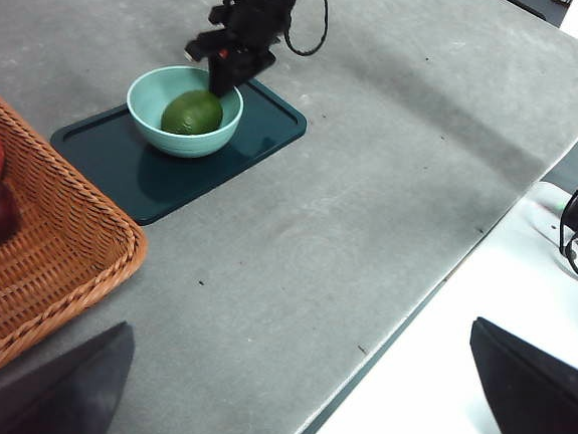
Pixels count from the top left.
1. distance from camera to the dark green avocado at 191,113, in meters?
0.495
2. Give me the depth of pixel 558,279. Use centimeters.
48.8
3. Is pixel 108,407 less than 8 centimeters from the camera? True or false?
False.
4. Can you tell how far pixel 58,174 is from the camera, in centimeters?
40.8
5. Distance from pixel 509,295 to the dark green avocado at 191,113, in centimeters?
38.5
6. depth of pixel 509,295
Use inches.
18.3
